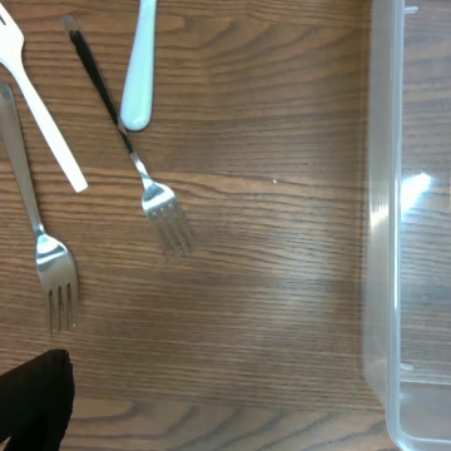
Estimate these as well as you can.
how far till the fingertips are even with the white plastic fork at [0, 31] 0.263 m
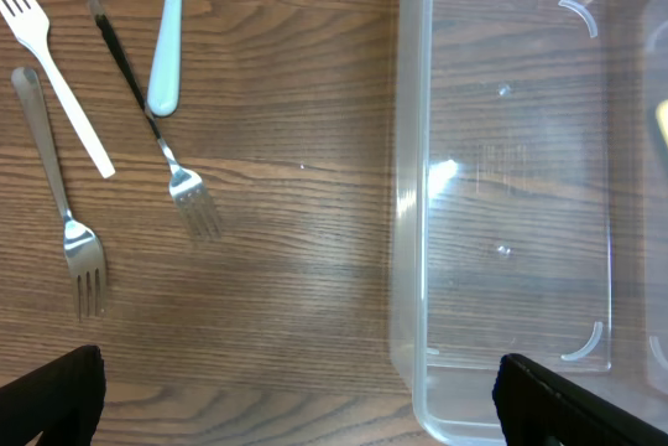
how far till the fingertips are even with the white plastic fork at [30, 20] 0.259 m
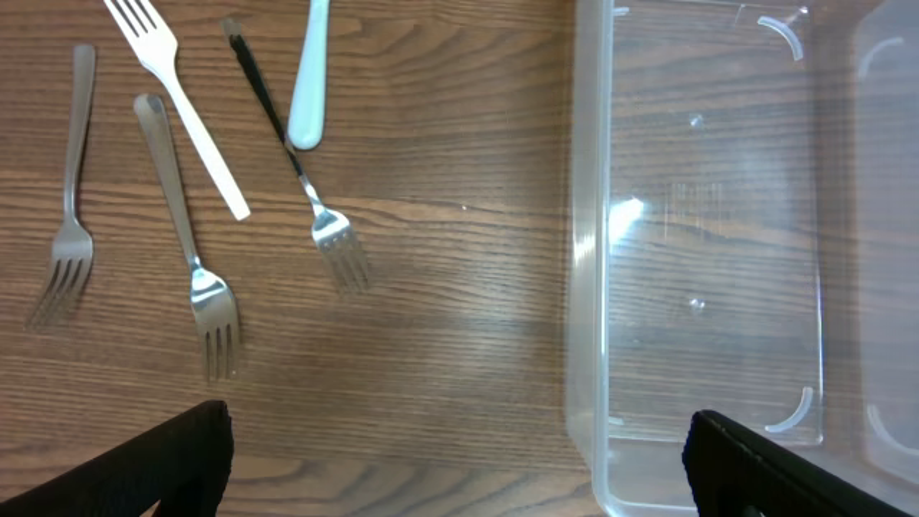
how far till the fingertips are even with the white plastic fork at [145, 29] 0.266 m
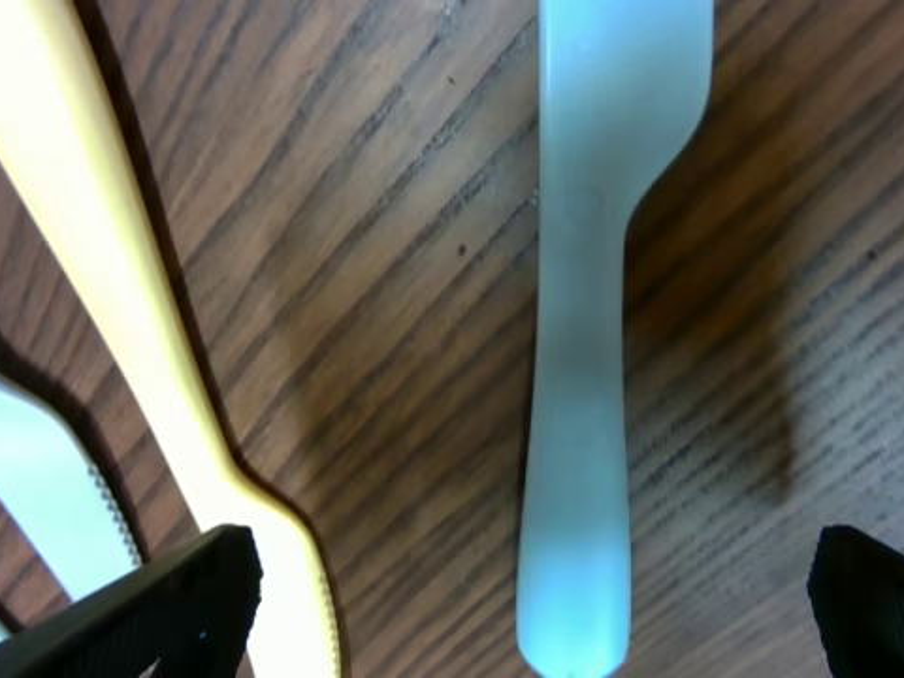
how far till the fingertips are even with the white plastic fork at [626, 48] 0.020 m
